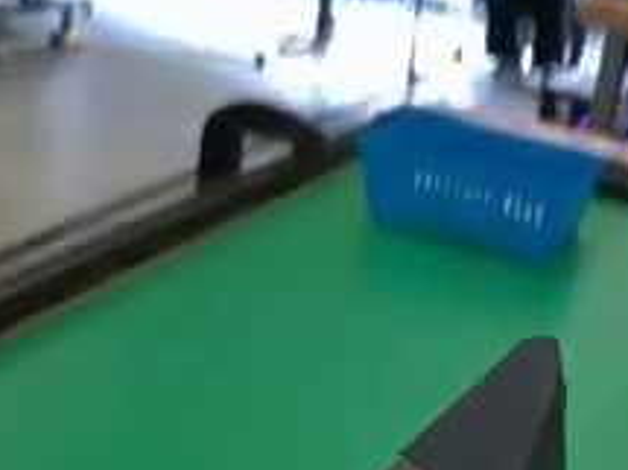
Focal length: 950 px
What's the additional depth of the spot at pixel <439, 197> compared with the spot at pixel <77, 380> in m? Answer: 0.174 m.
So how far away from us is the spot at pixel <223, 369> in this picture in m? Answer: 0.469 m.
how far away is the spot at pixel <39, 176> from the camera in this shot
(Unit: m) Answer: 2.878 m.
